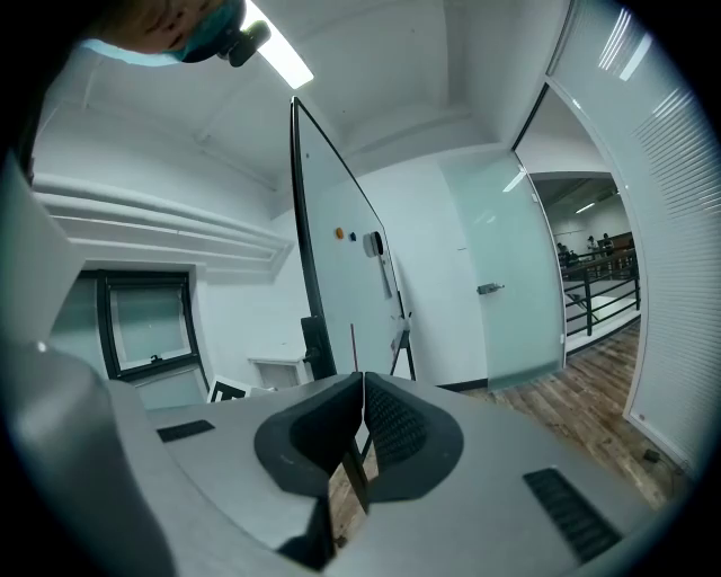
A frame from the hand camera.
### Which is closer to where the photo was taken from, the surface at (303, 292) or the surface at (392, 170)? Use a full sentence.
Of the surface at (303, 292) and the surface at (392, 170), the lower depth value goes to the surface at (392, 170).

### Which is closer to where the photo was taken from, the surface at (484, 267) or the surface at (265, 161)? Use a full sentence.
Of the surface at (484, 267) and the surface at (265, 161), the lower depth value goes to the surface at (484, 267).

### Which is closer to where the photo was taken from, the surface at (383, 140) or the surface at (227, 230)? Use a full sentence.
Of the surface at (383, 140) and the surface at (227, 230), the lower depth value goes to the surface at (227, 230).

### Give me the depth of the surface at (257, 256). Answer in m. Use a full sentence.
The camera's distance to the surface at (257, 256) comes out to 2.03m.

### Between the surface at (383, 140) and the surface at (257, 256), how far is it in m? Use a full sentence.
A straight line from the surface at (257, 256) to the surface at (383, 140) would be 2.25m long.

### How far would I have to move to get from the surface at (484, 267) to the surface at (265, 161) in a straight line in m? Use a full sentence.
Taking depth into account, the surface at (484, 267) and the surface at (265, 161) are 3.11m apart.

